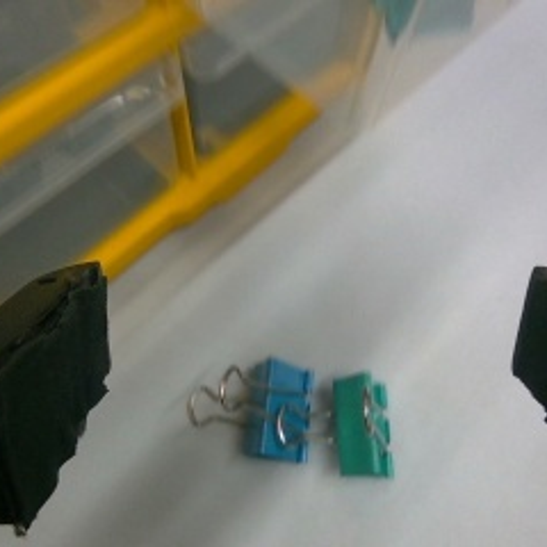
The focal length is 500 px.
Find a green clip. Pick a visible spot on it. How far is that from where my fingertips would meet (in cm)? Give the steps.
Where the fingertips would meet: pixel (308, 306), depth ≈ 11.4 cm
Green clip: pixel (361, 427), depth ≈ 21.1 cm
Forward = object depth − fingertip depth = 21.1 − 11.4 = 9.7 cm
Right of the fingertips ≈ 3.1 cm
Down from the fingertips ≈ 5.8 cm
Straight-line distance = √(forward² + right² + down²) = √(9.7² + 3.1² + 5.8²) = 11.7 cm
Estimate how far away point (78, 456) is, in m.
0.218
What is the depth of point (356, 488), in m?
0.217
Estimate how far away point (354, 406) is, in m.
0.215
